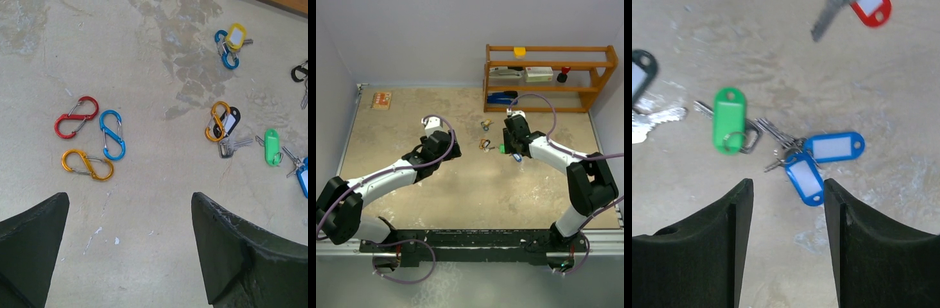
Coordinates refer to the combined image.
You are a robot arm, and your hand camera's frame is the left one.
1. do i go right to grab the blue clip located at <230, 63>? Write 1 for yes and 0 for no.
1
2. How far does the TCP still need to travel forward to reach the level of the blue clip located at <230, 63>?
218mm.
